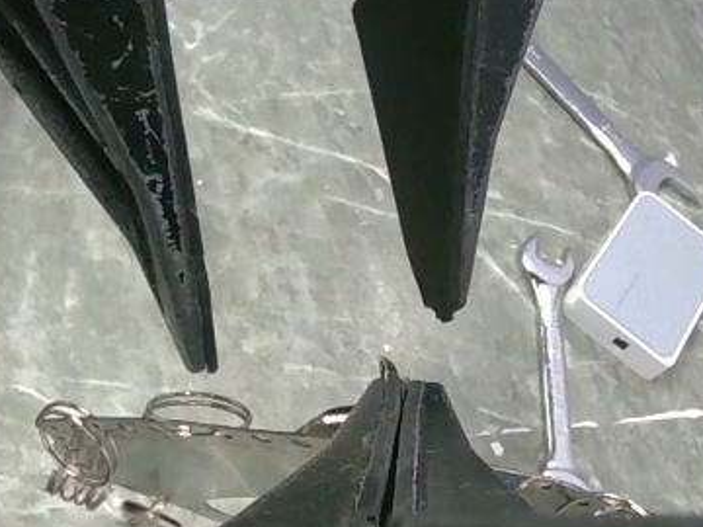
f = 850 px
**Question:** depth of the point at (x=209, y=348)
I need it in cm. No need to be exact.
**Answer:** Around 16 cm

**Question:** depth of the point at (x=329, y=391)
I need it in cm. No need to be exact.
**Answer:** Around 42 cm

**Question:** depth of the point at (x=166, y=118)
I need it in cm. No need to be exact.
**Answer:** Around 14 cm

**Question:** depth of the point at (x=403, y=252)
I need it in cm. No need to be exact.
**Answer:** Around 47 cm

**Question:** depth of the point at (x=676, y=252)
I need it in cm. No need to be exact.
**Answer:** Around 49 cm

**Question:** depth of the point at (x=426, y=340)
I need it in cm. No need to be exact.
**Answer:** Around 45 cm

